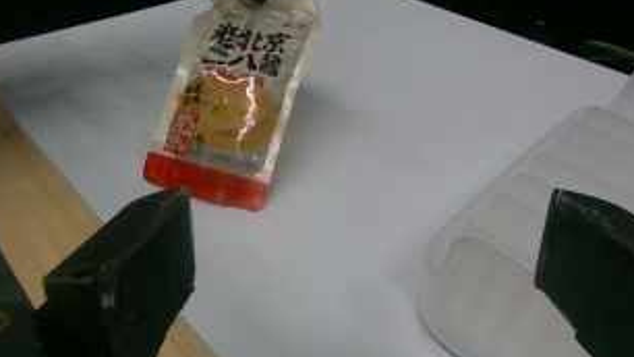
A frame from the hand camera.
the sauce pouch @ <212, 154> z distance from camera - 318 mm.
max dimension of the sauce pouch @ <212, 154> - 147 mm.
